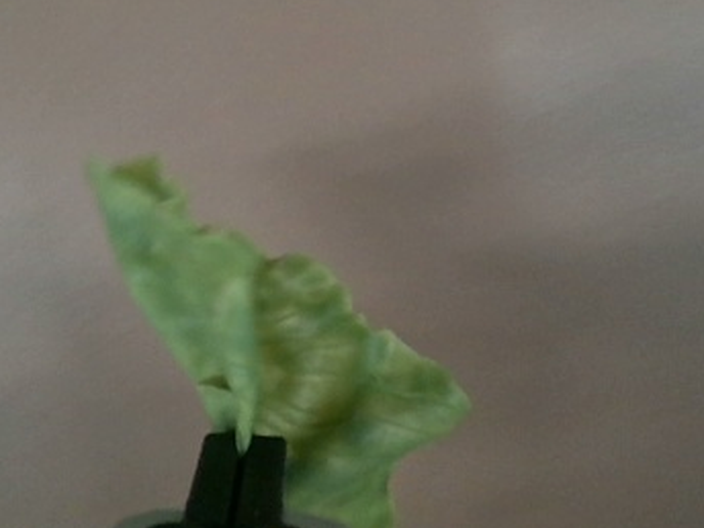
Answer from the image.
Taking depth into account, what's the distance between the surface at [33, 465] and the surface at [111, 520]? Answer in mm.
36
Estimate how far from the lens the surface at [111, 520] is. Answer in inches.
12.0
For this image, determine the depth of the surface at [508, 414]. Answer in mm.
315
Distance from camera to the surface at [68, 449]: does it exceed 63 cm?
nope
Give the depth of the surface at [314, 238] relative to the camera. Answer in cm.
30.1
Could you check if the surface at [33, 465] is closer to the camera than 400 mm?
yep
